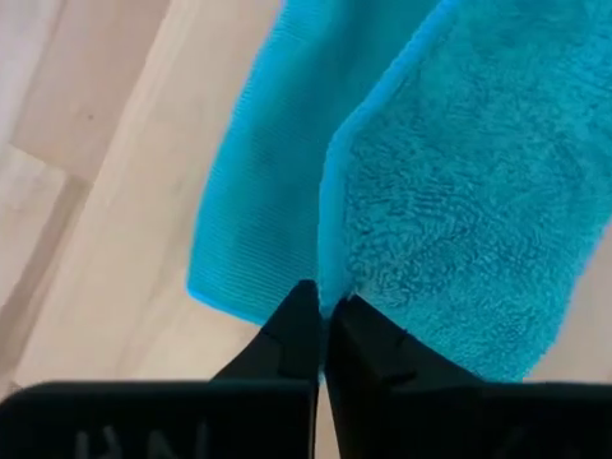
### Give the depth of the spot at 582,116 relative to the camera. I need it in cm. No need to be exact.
~16 centimetres

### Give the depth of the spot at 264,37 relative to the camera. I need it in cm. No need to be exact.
~18 centimetres

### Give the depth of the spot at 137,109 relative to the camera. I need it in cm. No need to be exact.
~18 centimetres

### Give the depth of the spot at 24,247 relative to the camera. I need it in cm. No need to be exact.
~19 centimetres

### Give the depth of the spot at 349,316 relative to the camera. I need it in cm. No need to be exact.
~8 centimetres

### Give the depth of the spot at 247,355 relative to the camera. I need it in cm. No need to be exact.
~7 centimetres

